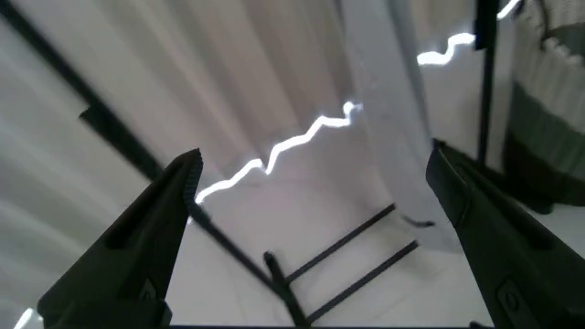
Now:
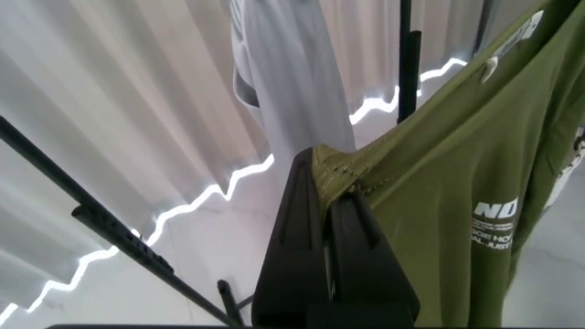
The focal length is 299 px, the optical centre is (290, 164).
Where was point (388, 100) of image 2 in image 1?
[442, 52]
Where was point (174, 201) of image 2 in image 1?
[212, 177]
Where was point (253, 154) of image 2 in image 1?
[295, 125]
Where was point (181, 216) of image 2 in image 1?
[220, 192]
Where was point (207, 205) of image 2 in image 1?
[247, 180]
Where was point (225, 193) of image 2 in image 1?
[265, 167]
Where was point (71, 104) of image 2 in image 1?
[101, 65]
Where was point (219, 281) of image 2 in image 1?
[266, 253]
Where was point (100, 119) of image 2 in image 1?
[130, 82]
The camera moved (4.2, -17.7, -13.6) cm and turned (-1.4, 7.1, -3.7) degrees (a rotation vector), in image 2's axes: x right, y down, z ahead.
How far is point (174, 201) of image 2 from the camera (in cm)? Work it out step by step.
In image 1: (212, 177)
Lens distortion: small
With the camera's turn undone = (212, 177) rotated by (1.4, -7.1, 3.7) degrees = (170, 164)
Parallax in y = 164 − 201 = -37 px
Pixels from centre = 164 − 164 = 0 px
Depth = (focal length × move down − pixels from centre × move ahead) / parallax = (299 × (-17.7) − 0 × (-13.6)) / (-37) = (-5292.3 − 0) / (-37) = -5292.3 / (-37) = 143.0 cm
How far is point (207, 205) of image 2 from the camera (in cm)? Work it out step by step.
In image 1: (247, 180)
Lens distortion: small
With the camera's turn undone = (247, 180) rotated by (1.4, -7.1, 3.7) degrees = (208, 169)
Parallax in y = 169 − 205 = -36 px
Pixels from centre = 169 − 164 = 5 px
Depth = (focal length × move down − pixels from centre × move ahead) / parallax = (299 × (-17.7) − 5 × (-13.6)) / (-36) = (-5292.3 − (-68)) / (-36) = -5224.3 / (-36) = 145.1 cm
